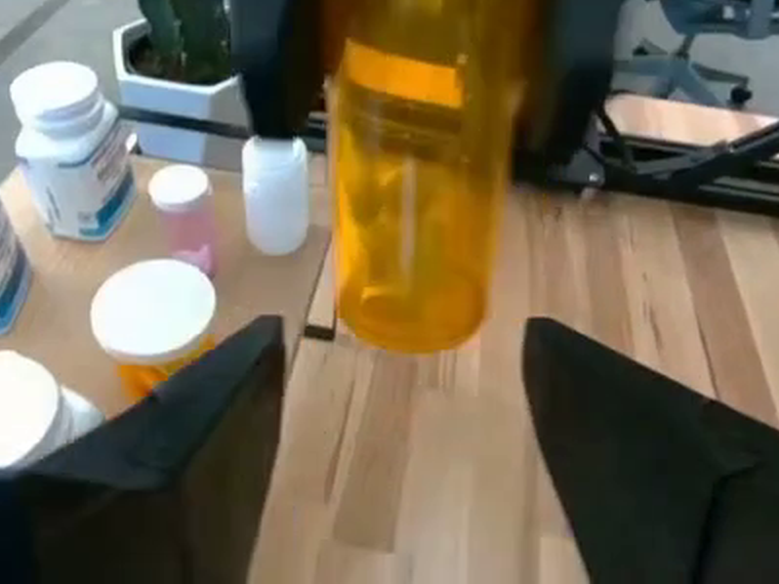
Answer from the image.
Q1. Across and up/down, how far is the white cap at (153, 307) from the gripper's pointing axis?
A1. 8.8 cm left; 5.0 cm down.

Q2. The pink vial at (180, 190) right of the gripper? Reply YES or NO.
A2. NO.

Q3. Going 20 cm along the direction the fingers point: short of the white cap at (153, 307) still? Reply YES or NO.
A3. NO.

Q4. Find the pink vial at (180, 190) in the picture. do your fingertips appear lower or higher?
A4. Lower.

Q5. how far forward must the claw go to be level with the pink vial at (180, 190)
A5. 18.6 cm.

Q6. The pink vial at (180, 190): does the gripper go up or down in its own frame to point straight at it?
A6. Down.

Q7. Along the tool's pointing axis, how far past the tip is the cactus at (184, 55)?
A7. 41.7 cm.

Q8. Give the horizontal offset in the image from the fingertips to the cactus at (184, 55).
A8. 14.9 cm left.

